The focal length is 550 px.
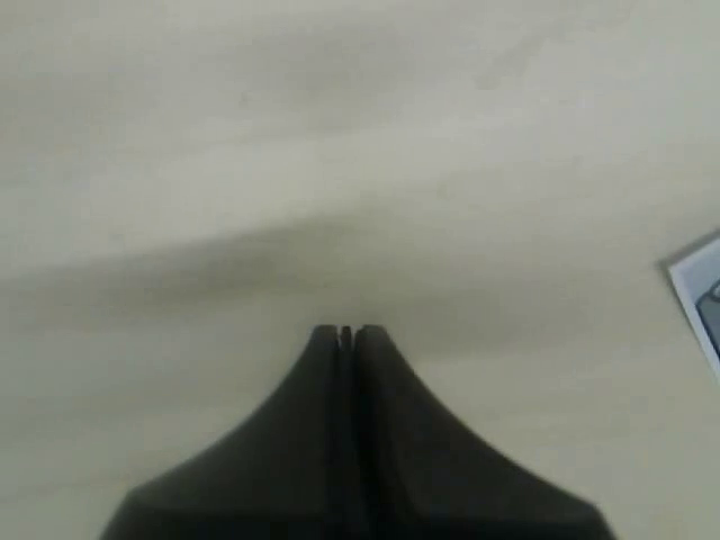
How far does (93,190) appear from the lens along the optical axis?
189mm

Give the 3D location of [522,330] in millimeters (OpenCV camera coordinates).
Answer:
(61, 32, 206)

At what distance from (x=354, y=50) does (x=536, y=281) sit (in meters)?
0.103

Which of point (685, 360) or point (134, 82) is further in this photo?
point (685, 360)

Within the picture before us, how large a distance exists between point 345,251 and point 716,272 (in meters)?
0.134

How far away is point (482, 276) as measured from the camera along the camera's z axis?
0.657ft

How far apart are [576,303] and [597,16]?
0.321 feet

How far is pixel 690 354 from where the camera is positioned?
210mm

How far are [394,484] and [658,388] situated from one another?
0.191m

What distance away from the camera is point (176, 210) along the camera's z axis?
191mm

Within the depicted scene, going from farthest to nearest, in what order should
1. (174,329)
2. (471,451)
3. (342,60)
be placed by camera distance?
(174,329)
(342,60)
(471,451)

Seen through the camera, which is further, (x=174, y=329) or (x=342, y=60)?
(x=174, y=329)

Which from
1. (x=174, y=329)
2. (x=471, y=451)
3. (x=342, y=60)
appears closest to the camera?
(x=471, y=451)

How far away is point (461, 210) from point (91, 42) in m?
0.132

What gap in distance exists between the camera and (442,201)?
0.193 meters

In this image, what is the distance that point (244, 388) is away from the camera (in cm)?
20.9

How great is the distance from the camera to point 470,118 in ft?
0.610

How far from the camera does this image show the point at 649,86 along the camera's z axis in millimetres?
185

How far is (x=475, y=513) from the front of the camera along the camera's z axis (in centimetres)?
5.3

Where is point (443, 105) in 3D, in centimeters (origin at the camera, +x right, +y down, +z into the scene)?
(2.9, -4.6, 18.5)

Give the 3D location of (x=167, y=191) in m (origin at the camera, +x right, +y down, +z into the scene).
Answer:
(-0.065, -0.018, 0.189)

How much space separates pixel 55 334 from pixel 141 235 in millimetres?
50

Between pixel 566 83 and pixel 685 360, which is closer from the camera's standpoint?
pixel 566 83
